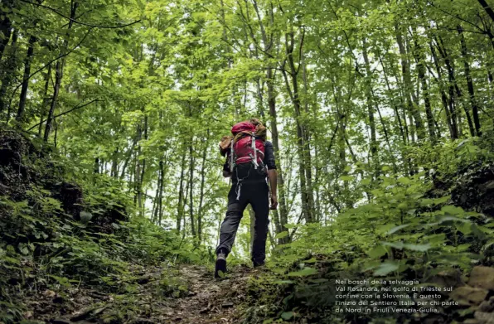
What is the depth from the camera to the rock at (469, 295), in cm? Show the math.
Edge pixels: (450, 294), (487, 294)
Actual span parallel to the image plane ≈ 23.0 cm
Apparent span = 487 - 450 = 37 px
Focal length ≈ 350 px
Depth = focal length * actual span / apparent span = 350 * 23.0 / 37 = 217.6 cm
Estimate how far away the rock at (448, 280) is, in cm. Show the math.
Edge pixels: (435, 286), (459, 271)
Actual span parallel to the image plane ≈ 18.9 cm
Apparent span = sqrt((459 - 435)^2 + (286 - 271)^2) = 28 px
Depth = focal length * actual span / apparent span = 350 * 18.9 / 28 = 236.2 cm
